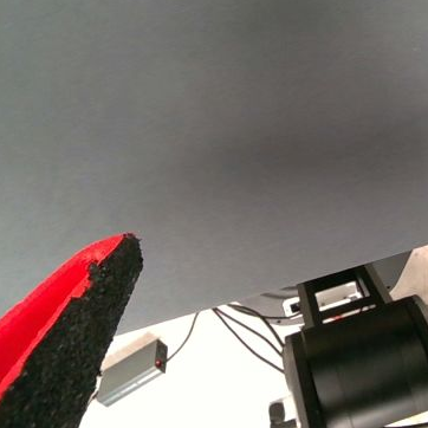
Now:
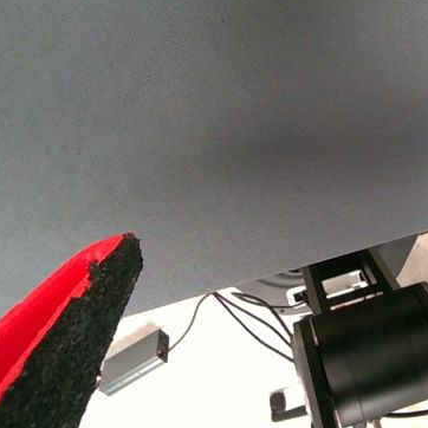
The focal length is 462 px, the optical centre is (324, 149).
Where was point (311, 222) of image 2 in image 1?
[286, 246]
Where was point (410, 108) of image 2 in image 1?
[381, 135]
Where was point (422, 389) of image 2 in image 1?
[413, 404]
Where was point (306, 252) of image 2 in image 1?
[283, 275]
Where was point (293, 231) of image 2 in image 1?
[269, 254]
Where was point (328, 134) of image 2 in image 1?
[300, 161]
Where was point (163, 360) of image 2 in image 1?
[161, 370]
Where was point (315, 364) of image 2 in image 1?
[305, 378]
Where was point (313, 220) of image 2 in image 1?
[289, 244]
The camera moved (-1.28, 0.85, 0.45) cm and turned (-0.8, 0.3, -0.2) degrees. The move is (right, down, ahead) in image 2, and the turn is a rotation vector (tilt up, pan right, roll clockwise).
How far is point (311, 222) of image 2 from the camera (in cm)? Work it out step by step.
Match in image 1: (286, 246)
Lens distortion: small
With the camera's turn undone = (286, 246) rotated by (0.8, -0.3, 0.2) degrees = (283, 239)
Shift in x = 283 - 311 = -28 px
Pixels from centre = 283 - 324 = -41 px
Depth = (focal length * move right - pixels from centre * move ahead) / shift = (462 * (-1.28) - (-41) * 0.45) / (-28) = (-591.36 - (-18.45)) / (-28) = -572.91 / (-28) = 20.5 cm
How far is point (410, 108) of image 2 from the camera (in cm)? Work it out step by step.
Match in image 1: (381, 135)
Lens distortion: small
With the camera's turn undone = (381, 135) rotated by (0.8, -0.3, 0.2) degrees = (379, 129)
Shift in x = 379 - 410 = -31 px
Pixels from centre = 379 - 324 = 55 px
Depth = (focal length * move right - pixels from centre * move ahead) / shift = (462 * (-1.28) - 55 * 0.45) / (-31) = (-591.36 - 24.75) / (-31) = -616.11 / (-31) = 19.9 cm
